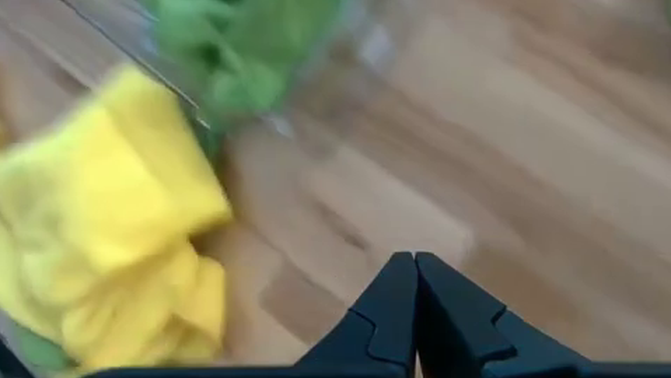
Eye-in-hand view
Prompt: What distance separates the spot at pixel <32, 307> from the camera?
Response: Approximately 32.2 cm

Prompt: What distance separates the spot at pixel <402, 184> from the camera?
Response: Approximately 30.8 cm

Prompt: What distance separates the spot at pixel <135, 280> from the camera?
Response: Approximately 32.1 cm

